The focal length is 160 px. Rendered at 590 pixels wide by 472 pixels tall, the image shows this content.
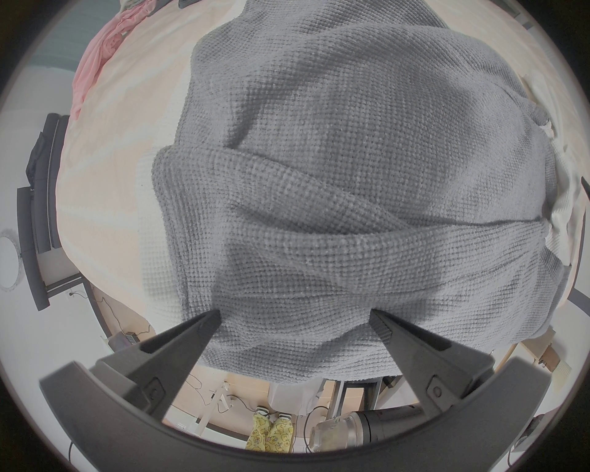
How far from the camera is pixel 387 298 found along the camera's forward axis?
3.09 inches

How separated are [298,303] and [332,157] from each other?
84mm

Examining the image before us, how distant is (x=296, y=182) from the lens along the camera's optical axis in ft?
0.239

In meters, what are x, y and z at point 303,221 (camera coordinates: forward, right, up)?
(0.081, 0.005, 0.007)

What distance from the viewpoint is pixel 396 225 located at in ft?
0.248

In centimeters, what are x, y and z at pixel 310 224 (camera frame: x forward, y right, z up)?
(8.1, 0.9, 0.6)

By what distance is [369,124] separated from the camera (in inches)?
2.71

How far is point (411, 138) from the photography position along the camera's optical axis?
6.8 cm

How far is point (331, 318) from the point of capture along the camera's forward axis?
87 mm

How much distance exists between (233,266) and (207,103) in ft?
0.343

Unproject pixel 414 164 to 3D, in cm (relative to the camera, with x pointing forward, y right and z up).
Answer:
(7.2, 6.8, 4.0)

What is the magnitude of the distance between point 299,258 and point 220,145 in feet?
0.256

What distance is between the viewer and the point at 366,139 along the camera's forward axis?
0.071 m

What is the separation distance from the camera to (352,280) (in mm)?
77

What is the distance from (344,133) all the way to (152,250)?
166mm

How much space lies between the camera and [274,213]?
82 mm

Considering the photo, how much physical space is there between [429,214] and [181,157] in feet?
0.472
